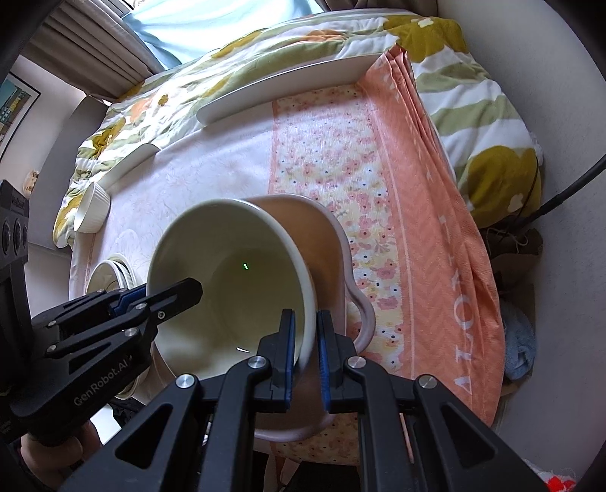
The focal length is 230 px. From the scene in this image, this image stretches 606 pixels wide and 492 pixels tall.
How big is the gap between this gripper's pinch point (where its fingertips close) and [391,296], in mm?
69

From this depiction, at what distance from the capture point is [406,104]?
0.496 ft

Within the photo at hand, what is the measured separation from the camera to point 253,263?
0.499 feet

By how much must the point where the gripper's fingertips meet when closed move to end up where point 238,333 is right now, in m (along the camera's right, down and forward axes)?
(-0.048, 0.017, 0.024)

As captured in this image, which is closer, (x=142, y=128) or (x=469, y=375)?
(x=469, y=375)

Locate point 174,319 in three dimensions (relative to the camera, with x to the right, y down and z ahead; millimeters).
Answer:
(-86, 41, 133)

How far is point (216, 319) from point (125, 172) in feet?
1.333

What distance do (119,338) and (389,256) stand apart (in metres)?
0.174

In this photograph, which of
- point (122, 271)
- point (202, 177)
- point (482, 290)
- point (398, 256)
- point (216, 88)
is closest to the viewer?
point (482, 290)

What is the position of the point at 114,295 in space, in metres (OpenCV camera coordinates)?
(-0.130, 0.026, 0.119)

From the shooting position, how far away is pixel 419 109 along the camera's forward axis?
0.139 m

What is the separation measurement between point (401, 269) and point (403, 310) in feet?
0.099

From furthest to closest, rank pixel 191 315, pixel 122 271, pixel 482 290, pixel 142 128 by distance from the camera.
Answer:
pixel 142 128
pixel 122 271
pixel 191 315
pixel 482 290

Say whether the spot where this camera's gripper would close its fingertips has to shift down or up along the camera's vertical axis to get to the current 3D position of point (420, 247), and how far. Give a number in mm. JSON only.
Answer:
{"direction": "up", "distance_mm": 44}

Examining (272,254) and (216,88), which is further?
(216,88)

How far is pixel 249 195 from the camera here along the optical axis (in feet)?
0.728

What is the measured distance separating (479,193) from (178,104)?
1.035 m

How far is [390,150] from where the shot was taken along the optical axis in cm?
18.3

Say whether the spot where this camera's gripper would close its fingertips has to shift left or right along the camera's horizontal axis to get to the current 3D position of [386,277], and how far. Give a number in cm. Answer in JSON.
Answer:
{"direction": "right", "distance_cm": 5.9}

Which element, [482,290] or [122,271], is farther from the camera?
[122,271]

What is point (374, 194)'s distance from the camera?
180 mm

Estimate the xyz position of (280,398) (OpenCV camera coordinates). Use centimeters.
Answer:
(-0.8, 4.4, 6.3)

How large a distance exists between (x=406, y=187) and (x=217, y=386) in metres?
0.186

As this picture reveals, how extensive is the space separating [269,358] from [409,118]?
199 millimetres

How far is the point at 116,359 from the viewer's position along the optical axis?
6.0cm

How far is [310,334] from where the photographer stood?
0.092 m

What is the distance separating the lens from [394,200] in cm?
17.3
